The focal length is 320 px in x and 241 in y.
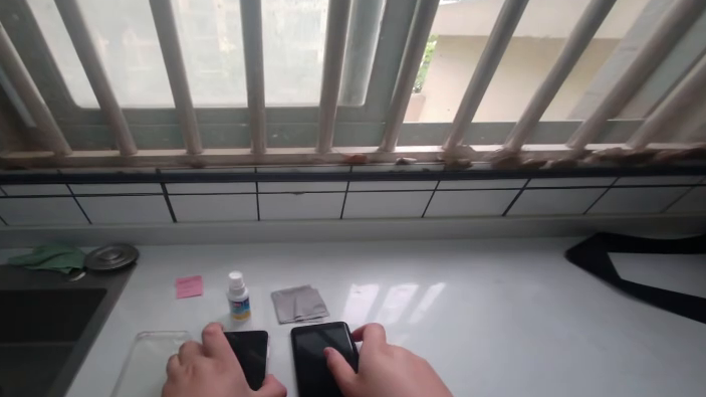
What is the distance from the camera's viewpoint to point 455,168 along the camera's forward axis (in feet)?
1.88

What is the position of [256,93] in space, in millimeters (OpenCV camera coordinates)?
(-130, -187, 431)

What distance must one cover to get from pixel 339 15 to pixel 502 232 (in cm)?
54.1

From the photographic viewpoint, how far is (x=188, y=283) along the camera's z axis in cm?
44.6

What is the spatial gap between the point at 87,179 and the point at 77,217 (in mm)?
120

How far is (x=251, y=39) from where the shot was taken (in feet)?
1.28

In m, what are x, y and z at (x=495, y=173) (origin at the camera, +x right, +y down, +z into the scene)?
(0.221, -0.050, 0.603)

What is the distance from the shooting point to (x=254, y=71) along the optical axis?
0.41 meters

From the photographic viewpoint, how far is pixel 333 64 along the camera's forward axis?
17.14 inches

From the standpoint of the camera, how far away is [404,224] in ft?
2.07

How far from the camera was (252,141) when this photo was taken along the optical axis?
0.48m

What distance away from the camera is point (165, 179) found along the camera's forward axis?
46.1cm

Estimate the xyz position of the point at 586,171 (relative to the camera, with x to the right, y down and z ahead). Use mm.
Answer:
(366, -53, 640)

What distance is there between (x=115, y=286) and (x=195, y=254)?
14.3cm

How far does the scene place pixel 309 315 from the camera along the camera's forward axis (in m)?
0.44

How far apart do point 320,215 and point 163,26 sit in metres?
0.41

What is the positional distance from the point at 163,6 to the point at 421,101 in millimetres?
2902

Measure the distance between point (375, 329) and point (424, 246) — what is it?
286 millimetres
